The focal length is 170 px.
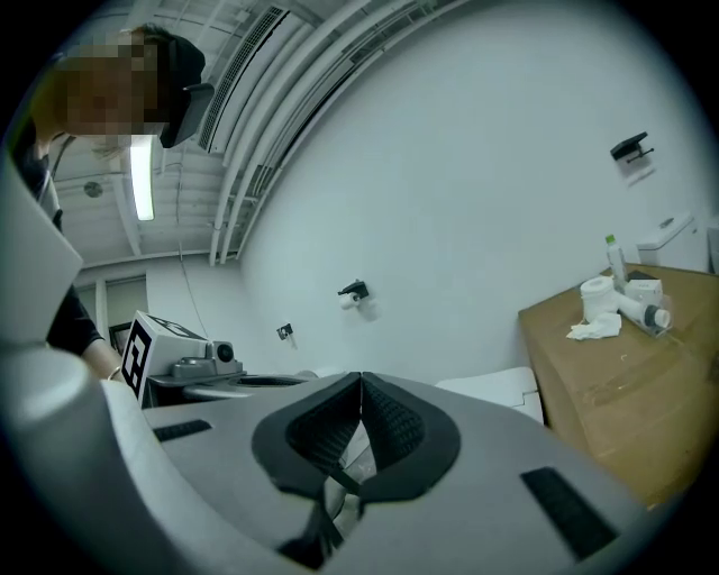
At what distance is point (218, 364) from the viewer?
0.406 ft

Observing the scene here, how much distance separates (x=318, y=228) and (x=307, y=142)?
867 millimetres

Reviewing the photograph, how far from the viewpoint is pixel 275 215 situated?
1.624 metres

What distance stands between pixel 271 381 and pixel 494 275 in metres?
0.856

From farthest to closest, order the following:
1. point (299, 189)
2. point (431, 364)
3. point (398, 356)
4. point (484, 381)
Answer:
point (299, 189) → point (398, 356) → point (431, 364) → point (484, 381)

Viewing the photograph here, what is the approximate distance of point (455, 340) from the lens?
78.4 centimetres

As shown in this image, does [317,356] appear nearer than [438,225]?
No

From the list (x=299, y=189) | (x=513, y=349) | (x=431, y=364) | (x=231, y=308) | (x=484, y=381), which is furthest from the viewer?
(x=231, y=308)

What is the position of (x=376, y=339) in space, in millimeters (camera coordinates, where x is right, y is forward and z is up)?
(101, 1086, -331)

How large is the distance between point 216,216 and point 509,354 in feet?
9.175

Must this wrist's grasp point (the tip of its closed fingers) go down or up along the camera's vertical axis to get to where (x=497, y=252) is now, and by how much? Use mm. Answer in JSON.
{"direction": "up", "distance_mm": 217}

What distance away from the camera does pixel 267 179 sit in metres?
1.498

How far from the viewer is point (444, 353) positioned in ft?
2.715

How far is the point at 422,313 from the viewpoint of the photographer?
875mm

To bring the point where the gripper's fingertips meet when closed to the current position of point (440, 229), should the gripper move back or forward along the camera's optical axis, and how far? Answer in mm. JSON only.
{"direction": "forward", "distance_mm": 645}

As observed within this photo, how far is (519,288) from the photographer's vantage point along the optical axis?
0.578 m

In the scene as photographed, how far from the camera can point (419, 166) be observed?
74.6 centimetres

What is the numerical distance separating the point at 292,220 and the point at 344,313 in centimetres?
98.9

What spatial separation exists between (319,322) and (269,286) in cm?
96.3

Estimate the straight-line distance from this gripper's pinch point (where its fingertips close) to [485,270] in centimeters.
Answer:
80.4

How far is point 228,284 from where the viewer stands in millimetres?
2303

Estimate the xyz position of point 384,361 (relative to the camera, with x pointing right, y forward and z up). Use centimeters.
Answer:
(15.5, 107.4, -47.7)

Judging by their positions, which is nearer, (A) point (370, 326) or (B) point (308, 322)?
(A) point (370, 326)

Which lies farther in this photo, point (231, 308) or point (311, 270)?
point (231, 308)

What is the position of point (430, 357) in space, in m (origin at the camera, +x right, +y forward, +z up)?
(0.390, 0.877, -0.384)

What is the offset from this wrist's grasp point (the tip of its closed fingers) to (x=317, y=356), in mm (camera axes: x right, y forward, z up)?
(-411, 1415, -585)

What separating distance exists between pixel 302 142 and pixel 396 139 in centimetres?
100.4
